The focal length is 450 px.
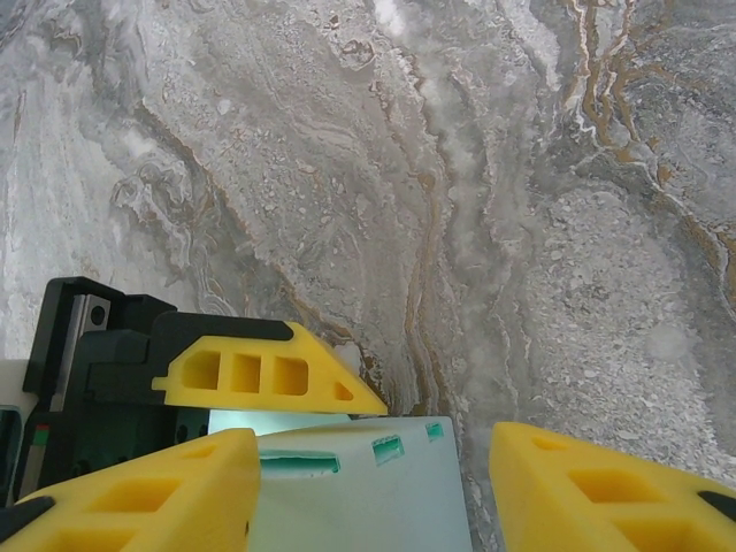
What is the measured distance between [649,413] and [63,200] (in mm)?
399

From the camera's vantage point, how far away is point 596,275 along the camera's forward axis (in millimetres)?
167

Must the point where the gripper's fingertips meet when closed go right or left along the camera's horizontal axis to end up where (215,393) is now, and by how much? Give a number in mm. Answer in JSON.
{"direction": "left", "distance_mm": 44}

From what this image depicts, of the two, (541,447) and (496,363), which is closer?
(541,447)

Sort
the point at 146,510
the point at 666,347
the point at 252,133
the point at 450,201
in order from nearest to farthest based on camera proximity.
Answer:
the point at 146,510 → the point at 666,347 → the point at 450,201 → the point at 252,133

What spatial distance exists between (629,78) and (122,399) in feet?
0.684

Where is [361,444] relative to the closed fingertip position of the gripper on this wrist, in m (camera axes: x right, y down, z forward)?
(-0.003, 0.007, 0.021)

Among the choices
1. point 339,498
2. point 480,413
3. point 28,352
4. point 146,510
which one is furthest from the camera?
point 28,352

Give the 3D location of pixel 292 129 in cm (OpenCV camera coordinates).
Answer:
(-4.3, -8.2, 24.9)

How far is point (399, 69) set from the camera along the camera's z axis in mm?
223

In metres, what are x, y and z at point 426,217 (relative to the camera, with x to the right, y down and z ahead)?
(0.025, -0.026, 0.203)

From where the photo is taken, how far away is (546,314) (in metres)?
0.172

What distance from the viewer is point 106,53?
354 millimetres

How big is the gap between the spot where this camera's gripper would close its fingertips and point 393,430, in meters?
0.044

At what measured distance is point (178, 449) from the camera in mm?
81

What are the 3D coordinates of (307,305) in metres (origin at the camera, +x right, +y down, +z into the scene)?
(-0.031, 0.014, 0.224)

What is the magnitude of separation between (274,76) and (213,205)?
84 mm

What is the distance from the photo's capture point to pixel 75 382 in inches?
4.95

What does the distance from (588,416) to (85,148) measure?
0.381 m

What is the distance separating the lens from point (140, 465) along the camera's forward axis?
0.075 meters

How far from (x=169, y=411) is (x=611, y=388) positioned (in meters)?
0.154

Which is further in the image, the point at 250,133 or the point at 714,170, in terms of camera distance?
the point at 250,133

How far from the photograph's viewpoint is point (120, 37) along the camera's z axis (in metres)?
0.349

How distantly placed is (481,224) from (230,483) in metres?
0.145

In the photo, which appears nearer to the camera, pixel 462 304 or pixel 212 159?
pixel 462 304

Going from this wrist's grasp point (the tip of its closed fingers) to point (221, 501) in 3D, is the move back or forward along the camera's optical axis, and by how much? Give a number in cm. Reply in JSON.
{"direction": "back", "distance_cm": 2.0}

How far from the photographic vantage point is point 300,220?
0.235m
